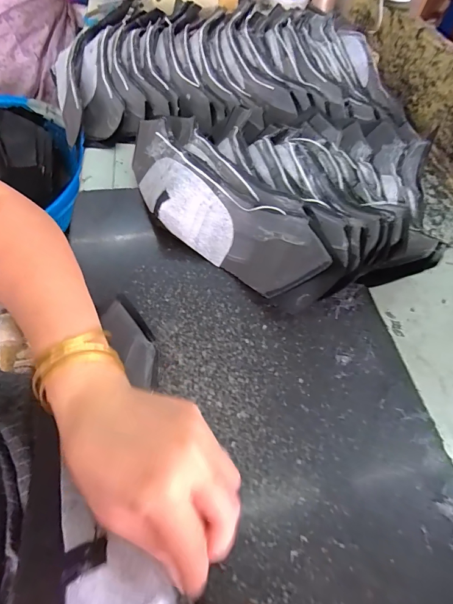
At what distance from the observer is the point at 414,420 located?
288 millimetres

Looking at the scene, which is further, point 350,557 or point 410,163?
point 410,163

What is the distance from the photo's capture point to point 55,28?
0.87 m

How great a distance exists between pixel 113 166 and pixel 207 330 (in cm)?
31.0

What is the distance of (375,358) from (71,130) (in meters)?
0.53

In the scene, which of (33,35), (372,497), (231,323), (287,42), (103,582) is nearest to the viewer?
(103,582)

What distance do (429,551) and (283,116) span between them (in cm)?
52.5

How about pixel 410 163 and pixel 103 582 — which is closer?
pixel 103 582

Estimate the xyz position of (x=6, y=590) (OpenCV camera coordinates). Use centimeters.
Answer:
(-17.7, 22.8, 28.0)

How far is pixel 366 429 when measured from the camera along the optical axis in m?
0.28

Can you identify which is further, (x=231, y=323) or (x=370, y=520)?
(x=231, y=323)

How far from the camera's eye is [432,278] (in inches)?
15.76

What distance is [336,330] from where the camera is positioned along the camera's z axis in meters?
0.32

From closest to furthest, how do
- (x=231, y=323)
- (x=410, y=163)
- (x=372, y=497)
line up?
(x=372, y=497) < (x=231, y=323) < (x=410, y=163)

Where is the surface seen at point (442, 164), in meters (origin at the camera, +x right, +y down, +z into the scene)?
(0.313, -0.206, 0.514)

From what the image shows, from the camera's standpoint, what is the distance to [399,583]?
9.28 inches

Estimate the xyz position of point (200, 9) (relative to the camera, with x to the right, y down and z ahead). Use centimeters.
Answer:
(-5.0, -55.1, 59.0)

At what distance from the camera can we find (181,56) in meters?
0.49

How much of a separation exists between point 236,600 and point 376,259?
242 mm

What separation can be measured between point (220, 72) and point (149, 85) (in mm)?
115

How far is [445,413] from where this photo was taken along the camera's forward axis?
32.8 centimetres

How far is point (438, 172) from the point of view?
512 millimetres

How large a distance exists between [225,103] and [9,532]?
570mm
